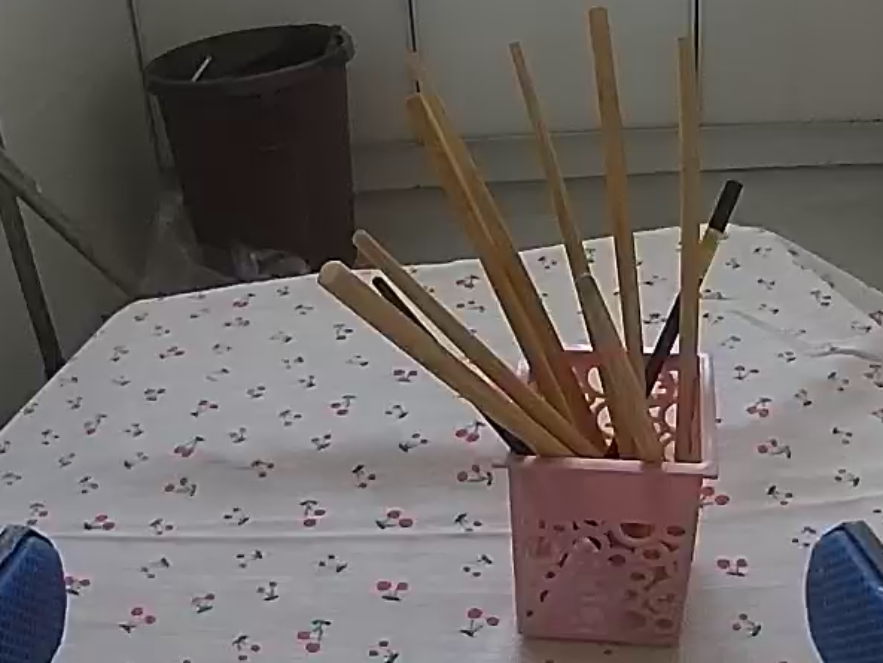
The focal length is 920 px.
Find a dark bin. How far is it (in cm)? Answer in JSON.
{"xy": [255, 105], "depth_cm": 100.4}
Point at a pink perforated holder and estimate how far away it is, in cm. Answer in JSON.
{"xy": [602, 529], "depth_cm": 32.0}
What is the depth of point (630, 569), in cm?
32.8
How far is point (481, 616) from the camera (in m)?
0.38
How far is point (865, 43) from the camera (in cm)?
125.2
